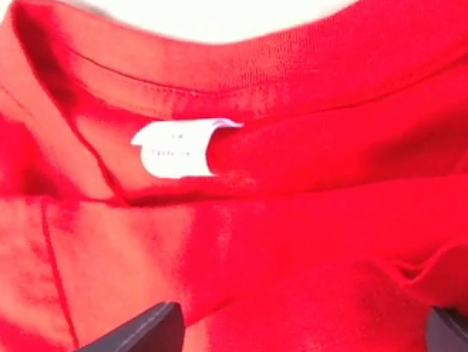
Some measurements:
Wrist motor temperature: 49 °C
Would the gripper still be short of the white neck label seen at (x=182, y=147) after advancing 2.1 cm in the direction it points? (yes/no)

Yes.

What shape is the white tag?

Roughly rectangular, with curled edges

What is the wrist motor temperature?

49 °C

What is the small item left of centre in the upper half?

It is a white label attached inside the neck of a garment.

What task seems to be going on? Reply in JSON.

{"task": "handling or folding a red shirt"}

